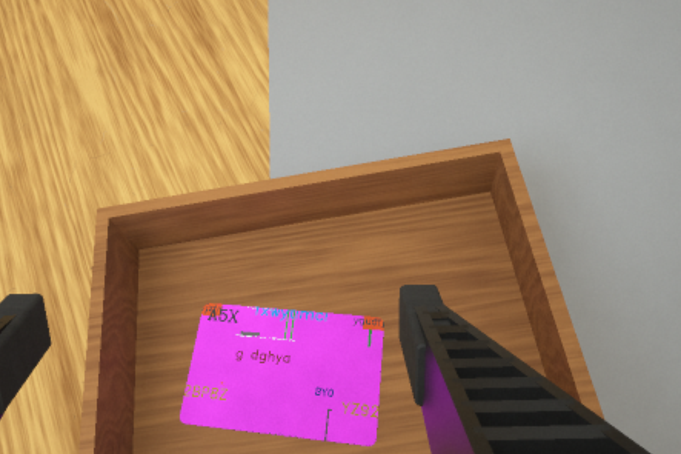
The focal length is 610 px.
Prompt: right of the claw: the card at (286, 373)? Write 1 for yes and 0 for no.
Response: 1

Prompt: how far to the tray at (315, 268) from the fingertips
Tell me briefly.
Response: The fingertips are 134mm from the tray at (315, 268).

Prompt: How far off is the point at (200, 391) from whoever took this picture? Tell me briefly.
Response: The point at (200, 391) sits about 273mm away.

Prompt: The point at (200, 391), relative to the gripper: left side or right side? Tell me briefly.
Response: Left, as far as I can tell.

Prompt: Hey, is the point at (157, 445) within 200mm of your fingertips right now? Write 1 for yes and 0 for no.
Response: 1

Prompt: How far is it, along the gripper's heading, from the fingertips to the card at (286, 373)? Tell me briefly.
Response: Looks like 87mm.

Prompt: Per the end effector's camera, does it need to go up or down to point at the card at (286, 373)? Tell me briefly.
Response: Down.

